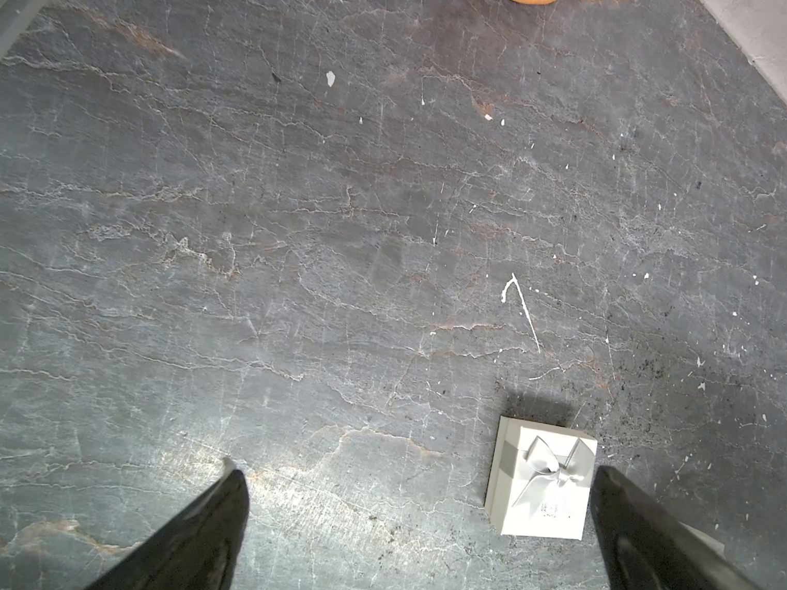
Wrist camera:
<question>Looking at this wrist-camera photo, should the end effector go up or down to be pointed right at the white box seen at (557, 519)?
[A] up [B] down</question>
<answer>B</answer>
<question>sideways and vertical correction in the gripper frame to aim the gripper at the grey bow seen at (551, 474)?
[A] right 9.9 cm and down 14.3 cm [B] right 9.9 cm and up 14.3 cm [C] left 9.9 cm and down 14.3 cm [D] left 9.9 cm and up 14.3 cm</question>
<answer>A</answer>
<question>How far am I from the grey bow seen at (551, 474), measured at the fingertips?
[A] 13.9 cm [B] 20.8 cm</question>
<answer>B</answer>
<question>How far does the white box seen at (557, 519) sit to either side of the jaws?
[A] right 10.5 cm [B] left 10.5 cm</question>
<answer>A</answer>
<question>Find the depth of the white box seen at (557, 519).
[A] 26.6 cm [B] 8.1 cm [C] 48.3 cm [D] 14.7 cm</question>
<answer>A</answer>
